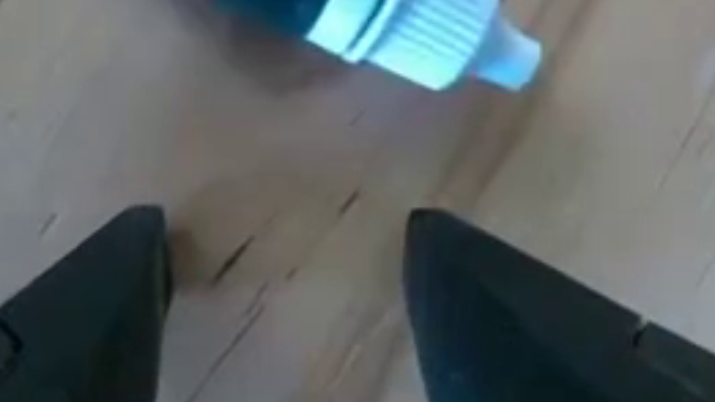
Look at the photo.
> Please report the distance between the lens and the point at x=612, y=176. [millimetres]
114 millimetres or so.
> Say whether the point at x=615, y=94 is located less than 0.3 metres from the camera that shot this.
yes
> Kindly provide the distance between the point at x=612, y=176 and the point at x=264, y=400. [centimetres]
About 5.0 centimetres apart.
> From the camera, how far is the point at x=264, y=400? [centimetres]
10.7 centimetres from the camera.
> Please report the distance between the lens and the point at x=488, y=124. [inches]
That's 4.3 inches.
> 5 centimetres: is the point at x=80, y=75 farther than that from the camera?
yes
